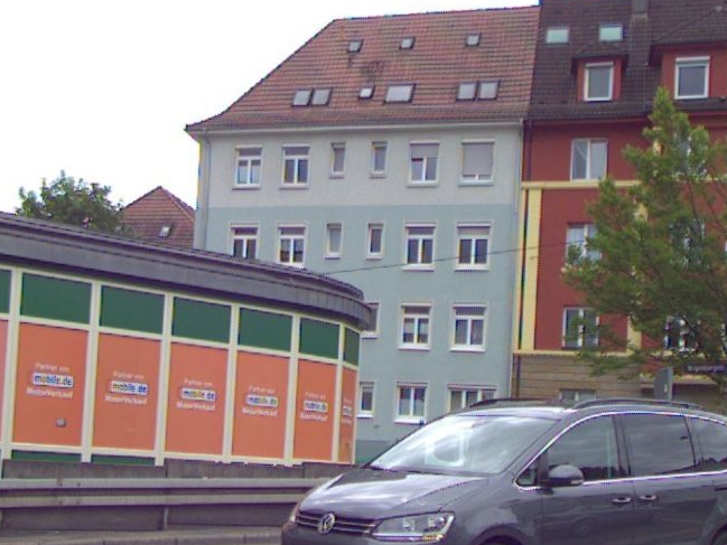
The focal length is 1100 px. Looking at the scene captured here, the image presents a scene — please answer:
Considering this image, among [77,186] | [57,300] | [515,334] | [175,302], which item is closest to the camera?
[57,300]

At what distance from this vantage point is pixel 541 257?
152 ft

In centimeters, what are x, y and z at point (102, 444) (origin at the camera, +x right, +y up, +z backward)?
(-354, -223, -1453)

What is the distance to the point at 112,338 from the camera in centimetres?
1476

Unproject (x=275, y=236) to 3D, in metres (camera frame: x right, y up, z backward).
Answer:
(-3.93, 1.48, -48.70)

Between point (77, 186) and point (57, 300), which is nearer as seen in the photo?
point (57, 300)

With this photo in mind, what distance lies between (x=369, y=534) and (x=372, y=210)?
1567 inches

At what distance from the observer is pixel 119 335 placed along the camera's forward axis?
1483 centimetres

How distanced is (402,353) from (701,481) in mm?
36960

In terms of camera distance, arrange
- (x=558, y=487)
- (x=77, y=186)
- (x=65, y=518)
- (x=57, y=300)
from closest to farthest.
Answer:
(x=558, y=487) < (x=65, y=518) < (x=57, y=300) < (x=77, y=186)

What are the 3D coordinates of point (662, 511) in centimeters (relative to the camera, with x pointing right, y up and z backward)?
(243, -190, -923)

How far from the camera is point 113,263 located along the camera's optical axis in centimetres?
1488

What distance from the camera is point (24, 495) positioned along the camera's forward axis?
1170 centimetres

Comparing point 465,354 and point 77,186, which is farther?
point 77,186

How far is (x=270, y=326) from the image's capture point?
55.0ft

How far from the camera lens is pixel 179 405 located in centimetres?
1541

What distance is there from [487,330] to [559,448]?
37574 millimetres

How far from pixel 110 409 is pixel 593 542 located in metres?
7.94

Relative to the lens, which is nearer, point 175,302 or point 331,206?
point 175,302

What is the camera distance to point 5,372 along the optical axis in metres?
13.6

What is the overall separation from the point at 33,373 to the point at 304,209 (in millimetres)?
34749

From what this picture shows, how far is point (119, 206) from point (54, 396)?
127 ft

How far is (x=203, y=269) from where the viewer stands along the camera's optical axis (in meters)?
15.6
